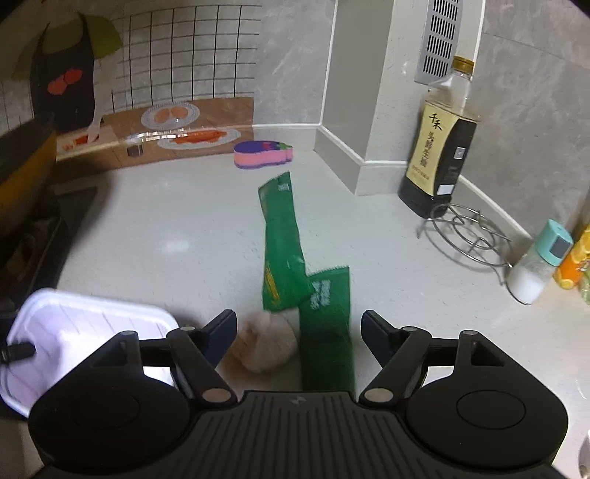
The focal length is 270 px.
Prompt: In this picture, how far from the camera is the surface at (278,210)?
Response: about 341 millimeters

Prompt: In this image, is the surface at (359,69) over 510 millimeters away from the camera? True or false?
Response: false

Prompt: I'd like the distance from the camera to the surface at (66,206).
Response: about 360 millimeters

Prompt: Range to the surface at (370,45)?
Response: about 341 millimeters

Prompt: What is the depth value of the surface at (342,51)?
Response: about 417 millimeters

Prompt: From the camera, how far is the surface at (509,198)?
Response: about 355 millimeters

Prompt: How far from the camera would you say the surface at (92,87) is?
Response: about 346 millimeters

Prompt: distance from the surface at (92,87) to the surface at (66,206)?
Response: about 234 millimeters

